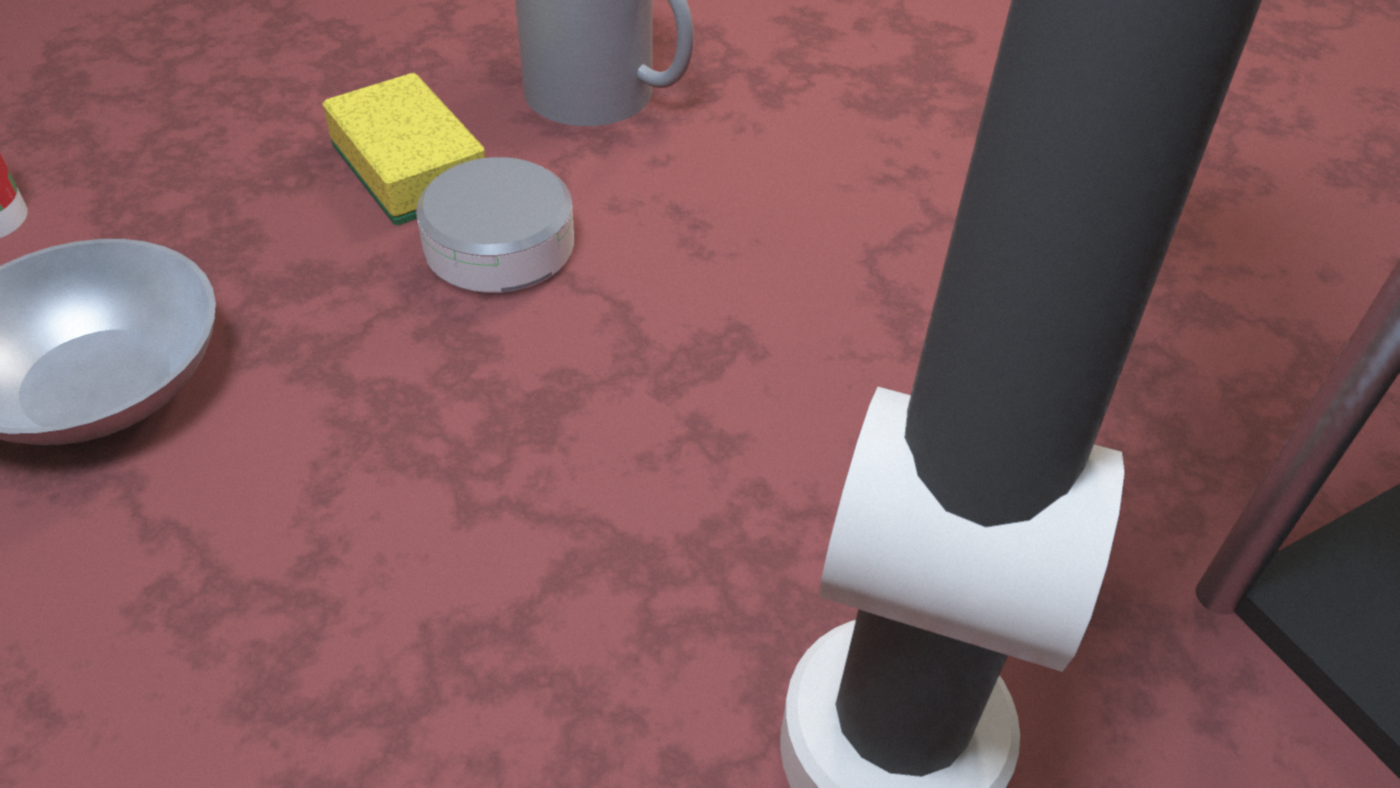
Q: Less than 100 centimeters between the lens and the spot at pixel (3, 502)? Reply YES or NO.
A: YES
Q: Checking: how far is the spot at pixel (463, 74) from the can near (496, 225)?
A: ~21.0 centimeters
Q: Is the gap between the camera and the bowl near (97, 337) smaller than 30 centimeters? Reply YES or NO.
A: NO
